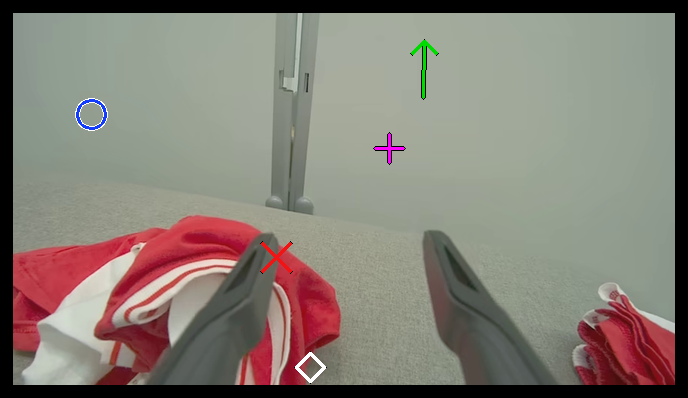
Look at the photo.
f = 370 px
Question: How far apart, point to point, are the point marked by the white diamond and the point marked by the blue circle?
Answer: ~81.5 cm

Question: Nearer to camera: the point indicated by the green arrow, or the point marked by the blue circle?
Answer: the point indicated by the green arrow

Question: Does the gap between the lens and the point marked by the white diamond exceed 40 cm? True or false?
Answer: false

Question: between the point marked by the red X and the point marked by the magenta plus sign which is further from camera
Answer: the point marked by the magenta plus sign

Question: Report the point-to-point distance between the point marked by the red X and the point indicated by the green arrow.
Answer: ~65.8 cm

